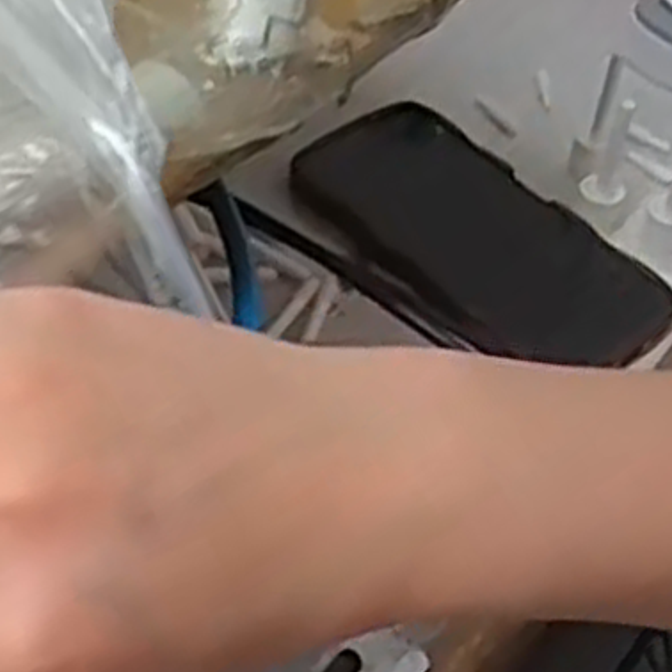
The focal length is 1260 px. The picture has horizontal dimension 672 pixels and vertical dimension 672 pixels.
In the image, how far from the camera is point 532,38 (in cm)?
65.6

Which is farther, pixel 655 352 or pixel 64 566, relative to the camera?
pixel 655 352

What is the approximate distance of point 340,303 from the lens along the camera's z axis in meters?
0.52

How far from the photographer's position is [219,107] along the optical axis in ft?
1.11

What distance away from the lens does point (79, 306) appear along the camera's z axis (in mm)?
217

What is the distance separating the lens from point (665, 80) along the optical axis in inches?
25.25

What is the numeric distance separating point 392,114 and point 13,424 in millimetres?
403

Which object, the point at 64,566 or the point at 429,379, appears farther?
the point at 429,379

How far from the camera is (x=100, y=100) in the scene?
0.28m

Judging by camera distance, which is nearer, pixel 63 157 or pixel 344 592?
pixel 344 592

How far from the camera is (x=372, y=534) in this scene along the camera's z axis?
21.6 centimetres

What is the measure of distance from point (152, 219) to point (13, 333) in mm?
67

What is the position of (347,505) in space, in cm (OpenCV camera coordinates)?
(0.2, 2.9, 21.4)

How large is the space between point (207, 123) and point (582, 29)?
14.93 inches

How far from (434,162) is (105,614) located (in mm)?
400

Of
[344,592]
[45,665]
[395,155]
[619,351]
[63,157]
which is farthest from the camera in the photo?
[395,155]

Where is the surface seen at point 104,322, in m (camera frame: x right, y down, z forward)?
(-0.040, -0.002, 0.216)

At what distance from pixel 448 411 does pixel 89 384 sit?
6.7cm

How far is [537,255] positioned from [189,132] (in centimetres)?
23.9

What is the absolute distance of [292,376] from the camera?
0.754ft

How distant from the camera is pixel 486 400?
23.5 centimetres

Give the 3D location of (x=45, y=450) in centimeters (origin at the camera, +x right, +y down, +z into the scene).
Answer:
(-4.5, 1.8, 19.4)

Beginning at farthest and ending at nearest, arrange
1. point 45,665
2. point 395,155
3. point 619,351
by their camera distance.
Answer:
point 395,155
point 619,351
point 45,665
